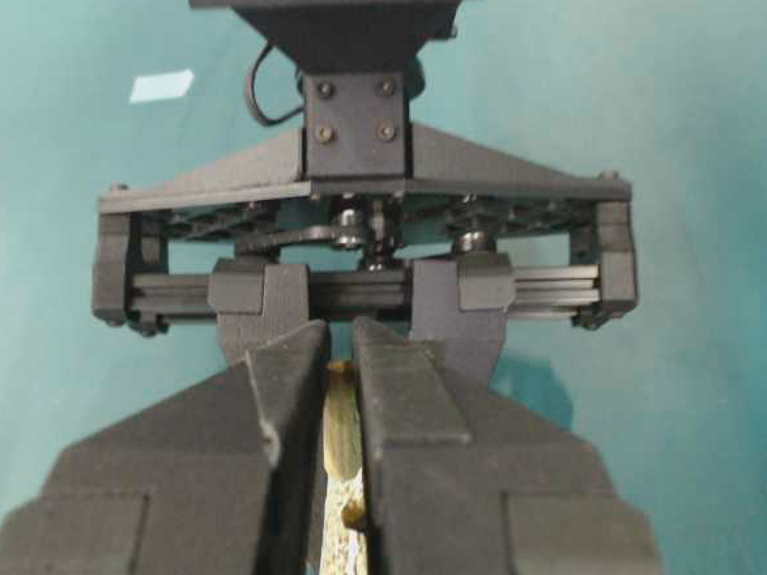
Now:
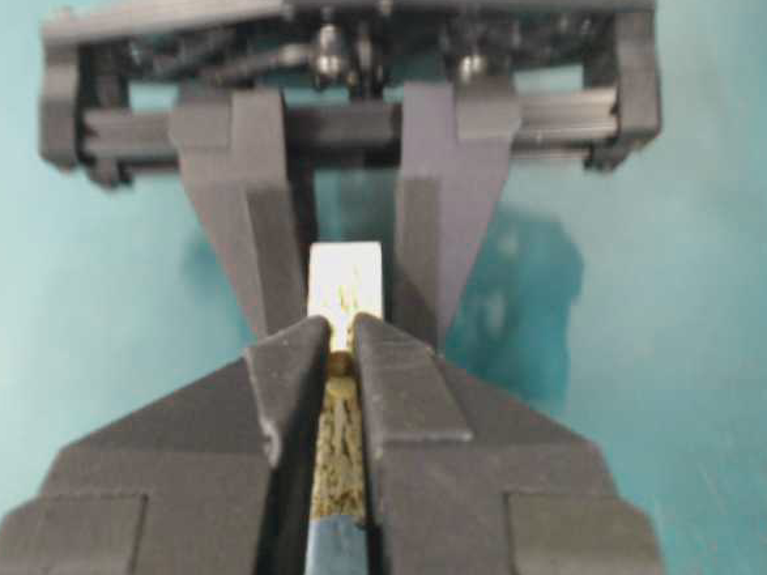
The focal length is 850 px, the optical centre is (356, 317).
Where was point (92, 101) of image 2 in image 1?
[140, 265]
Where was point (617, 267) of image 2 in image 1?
[603, 414]
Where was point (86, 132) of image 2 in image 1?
[135, 293]
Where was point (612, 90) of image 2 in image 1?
[594, 267]
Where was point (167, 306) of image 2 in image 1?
hidden
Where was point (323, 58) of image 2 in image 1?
[344, 237]
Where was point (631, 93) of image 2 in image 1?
[611, 270]
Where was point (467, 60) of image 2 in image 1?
[468, 234]
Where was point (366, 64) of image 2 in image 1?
[380, 234]
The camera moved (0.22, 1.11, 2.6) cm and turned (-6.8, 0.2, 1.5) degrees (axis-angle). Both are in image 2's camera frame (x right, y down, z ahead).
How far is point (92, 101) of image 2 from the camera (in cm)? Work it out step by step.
Same point in image 1: (140, 265)
Lens distortion: small
Corrected for the turn = (140, 265) rotated by (6.8, -0.2, -1.5) degrees = (131, 168)
Disparity in y = 168 - 101 = 67 px
Pixels from centre = 168 - 317 = -149 px
Depth = (focal length * move down - pixels from centre * move ahead) / disparity = (850 * 1.11 - (-149) * 2.6) / 67 = (943.5 - (-387.4)) / 67 = 1330.9 / 67 = 19.9 cm
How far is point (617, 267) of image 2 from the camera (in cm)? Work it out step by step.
Same point in image 1: (603, 414)
Lens distortion: small
Corrected for the turn = (603, 414) rotated by (6.8, -0.2, -1.5) degrees = (599, 306)
Disparity in y = 306 - 267 = 39 px
Pixels from centre = 306 - 317 = -11 px
Depth = (focal length * move down - pixels from centre * move ahead) / disparity = (850 * 1.11 - (-11) * 2.6) / 39 = (943.5 - (-28.6)) / 39 = 972.1 / 39 = 24.9 cm
